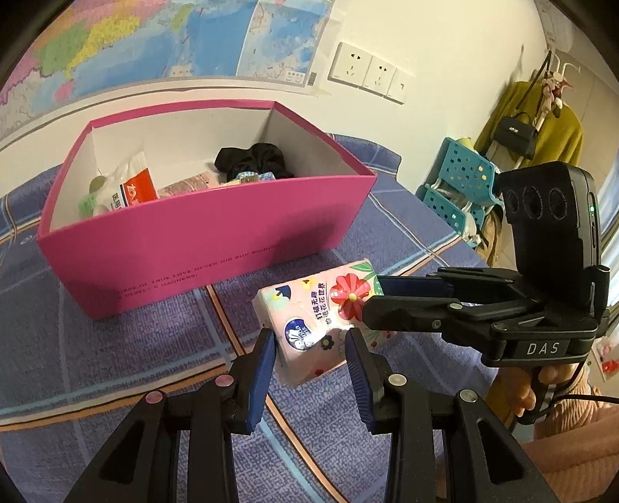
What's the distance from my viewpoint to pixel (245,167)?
Maybe 28.9 centimetres.
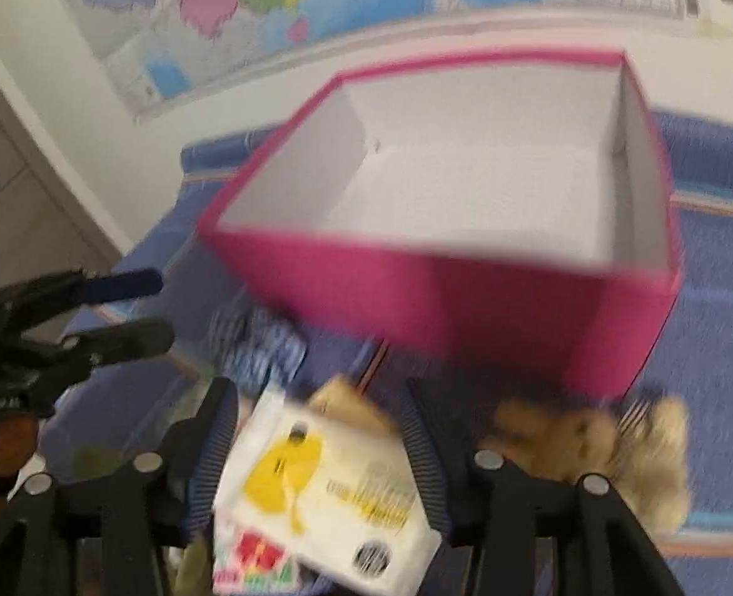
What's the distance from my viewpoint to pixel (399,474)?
Maybe 18.1 centimetres.
